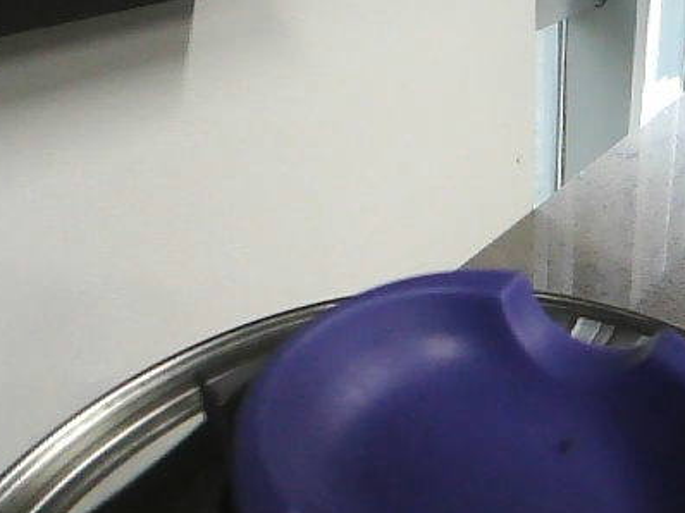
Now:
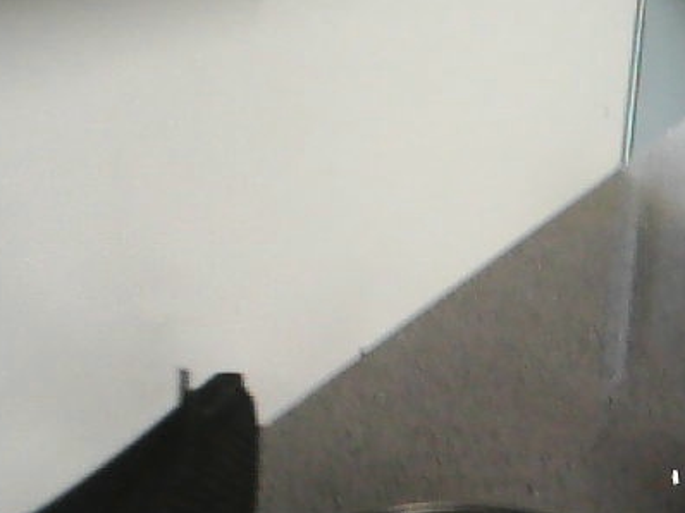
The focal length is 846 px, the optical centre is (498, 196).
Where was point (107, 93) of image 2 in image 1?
[46, 199]
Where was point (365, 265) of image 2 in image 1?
hidden
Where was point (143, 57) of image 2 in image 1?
[77, 164]
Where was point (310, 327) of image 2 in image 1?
hidden
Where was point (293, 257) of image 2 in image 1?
[225, 326]
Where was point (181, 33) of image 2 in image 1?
[111, 139]
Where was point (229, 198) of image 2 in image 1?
[162, 279]
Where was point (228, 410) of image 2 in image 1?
on the gripper
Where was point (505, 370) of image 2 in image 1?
hidden
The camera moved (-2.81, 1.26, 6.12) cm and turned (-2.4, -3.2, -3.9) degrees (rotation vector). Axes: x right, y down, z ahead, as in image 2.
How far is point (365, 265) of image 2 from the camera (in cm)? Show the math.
Match in image 1: hidden, so can't triangulate
Estimated depth ≈ 52.2 cm
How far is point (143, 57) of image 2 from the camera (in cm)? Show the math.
Match in image 1: (77, 164)
Lens distortion: small
Without the rotation = (77, 164) rotated by (2.4, 3.2, 3.9) degrees = (137, 103)
Disparity in y = 103 - 57 = 46 px
Pixels from centre = 103 - 196 = -93 px
Depth = (focal length · move down - pixels from centre · move ahead) / disparity = (846 · 1.26 - (-93) · 6.12) / 46 = (1065.96 - (-569.16)) / 46 = 1635.12 / 46 = 35.5 cm
